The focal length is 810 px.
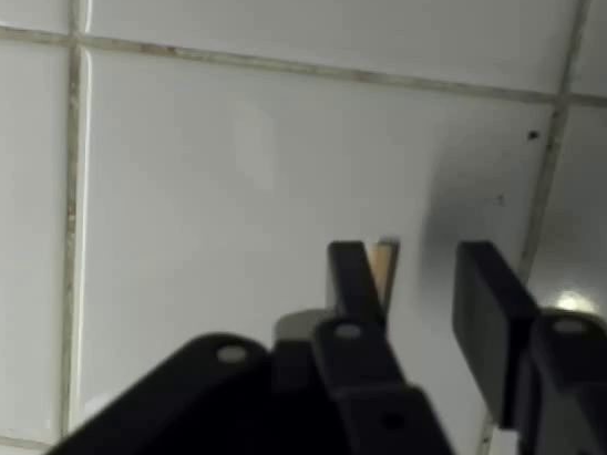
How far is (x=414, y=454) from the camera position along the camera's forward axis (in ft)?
0.31

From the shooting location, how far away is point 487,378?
0.490 feet

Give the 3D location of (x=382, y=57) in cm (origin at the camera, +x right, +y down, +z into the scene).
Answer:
(1.8, -3.8, 18.2)

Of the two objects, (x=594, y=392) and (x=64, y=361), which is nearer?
(x=594, y=392)

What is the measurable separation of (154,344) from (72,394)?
2.8cm

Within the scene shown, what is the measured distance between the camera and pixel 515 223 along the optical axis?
0.19m

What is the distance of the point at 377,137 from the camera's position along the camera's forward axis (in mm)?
188

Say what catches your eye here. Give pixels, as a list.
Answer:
- thin tan strip (383, 269)

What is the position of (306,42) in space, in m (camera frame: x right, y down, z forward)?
(0.001, -0.042, 0.181)

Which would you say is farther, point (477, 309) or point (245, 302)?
point (245, 302)

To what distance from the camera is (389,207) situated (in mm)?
193

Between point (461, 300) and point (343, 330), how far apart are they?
4.9 centimetres

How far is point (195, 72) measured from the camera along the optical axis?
0.606 feet

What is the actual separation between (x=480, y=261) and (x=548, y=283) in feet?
0.15

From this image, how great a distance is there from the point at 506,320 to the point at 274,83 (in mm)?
79

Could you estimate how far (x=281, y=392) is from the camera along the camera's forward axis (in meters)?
0.12

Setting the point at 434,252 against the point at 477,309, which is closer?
the point at 477,309

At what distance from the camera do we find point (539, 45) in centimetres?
17.9
